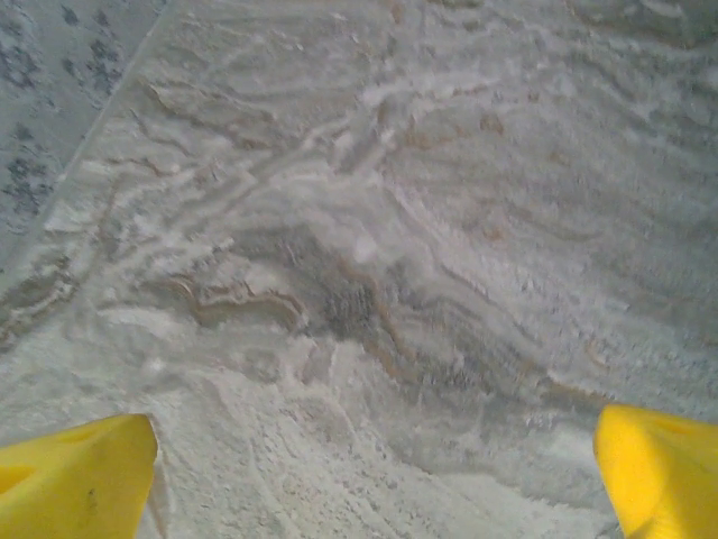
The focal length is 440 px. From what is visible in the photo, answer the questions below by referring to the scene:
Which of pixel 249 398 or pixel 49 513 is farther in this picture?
pixel 249 398

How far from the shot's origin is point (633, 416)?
82 millimetres

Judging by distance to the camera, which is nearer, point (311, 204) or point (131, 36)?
point (311, 204)

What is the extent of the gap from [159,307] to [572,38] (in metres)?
0.30

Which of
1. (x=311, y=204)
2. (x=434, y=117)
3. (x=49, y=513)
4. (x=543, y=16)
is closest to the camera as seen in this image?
(x=49, y=513)

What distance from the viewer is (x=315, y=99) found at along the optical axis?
0.27 meters

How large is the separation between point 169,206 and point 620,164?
0.822ft

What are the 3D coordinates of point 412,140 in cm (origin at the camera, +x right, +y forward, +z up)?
(2.8, 25.4, 7.5)

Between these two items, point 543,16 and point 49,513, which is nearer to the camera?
point 49,513

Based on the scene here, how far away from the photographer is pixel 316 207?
239mm

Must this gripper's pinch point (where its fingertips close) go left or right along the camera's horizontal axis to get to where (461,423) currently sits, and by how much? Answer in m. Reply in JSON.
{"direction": "right", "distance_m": 0.040}

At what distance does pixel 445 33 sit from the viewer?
29.1 cm

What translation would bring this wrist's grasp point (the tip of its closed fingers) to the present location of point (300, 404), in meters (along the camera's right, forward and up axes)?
(-0.030, 0.102, -0.025)

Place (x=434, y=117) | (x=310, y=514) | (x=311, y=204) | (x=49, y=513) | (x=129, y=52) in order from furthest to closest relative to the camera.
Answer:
1. (x=129, y=52)
2. (x=434, y=117)
3. (x=311, y=204)
4. (x=310, y=514)
5. (x=49, y=513)

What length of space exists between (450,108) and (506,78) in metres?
0.04

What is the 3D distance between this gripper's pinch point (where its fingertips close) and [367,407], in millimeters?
104

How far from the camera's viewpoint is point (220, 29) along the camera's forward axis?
0.31 meters

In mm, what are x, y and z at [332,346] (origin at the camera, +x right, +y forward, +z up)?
(-15, 206, -36)

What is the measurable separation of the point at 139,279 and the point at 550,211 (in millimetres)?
217

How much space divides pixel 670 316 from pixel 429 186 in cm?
13.1

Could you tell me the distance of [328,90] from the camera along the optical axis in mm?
275

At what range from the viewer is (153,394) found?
0.660 ft

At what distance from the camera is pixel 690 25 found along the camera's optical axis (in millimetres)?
280

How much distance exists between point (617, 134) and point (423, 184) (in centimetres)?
11.6

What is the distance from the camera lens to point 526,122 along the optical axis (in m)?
0.26

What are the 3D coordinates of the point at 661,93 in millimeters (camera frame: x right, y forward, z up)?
(176, 258, 105)

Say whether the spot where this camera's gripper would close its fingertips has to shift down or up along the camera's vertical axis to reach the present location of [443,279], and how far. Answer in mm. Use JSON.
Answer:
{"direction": "up", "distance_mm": 31}
